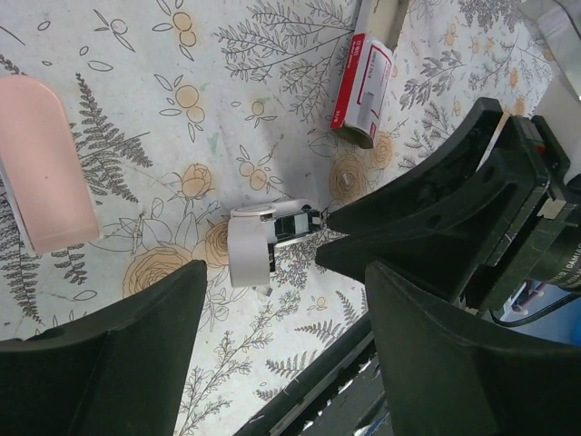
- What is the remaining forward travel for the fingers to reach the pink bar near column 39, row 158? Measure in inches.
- 0.4 inches.
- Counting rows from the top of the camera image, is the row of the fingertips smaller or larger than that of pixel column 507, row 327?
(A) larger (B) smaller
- (B) smaller
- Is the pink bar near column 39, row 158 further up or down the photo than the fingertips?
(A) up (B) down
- (A) up
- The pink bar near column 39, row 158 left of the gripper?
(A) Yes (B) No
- (A) Yes
